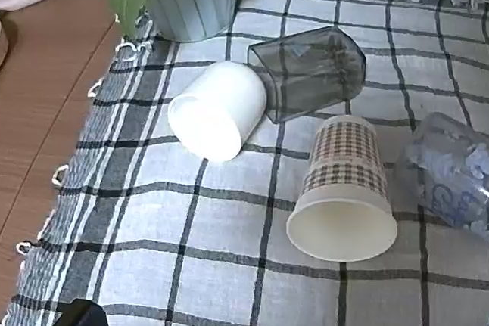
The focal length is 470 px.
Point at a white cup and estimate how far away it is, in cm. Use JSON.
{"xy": [217, 113], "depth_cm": 35.8}
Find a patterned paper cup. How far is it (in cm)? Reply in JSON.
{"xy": [343, 218], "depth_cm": 31.1}
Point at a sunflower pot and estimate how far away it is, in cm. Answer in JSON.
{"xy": [191, 7], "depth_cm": 46.5}
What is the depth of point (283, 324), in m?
0.31
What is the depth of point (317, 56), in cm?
48.3
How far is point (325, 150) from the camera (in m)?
0.34
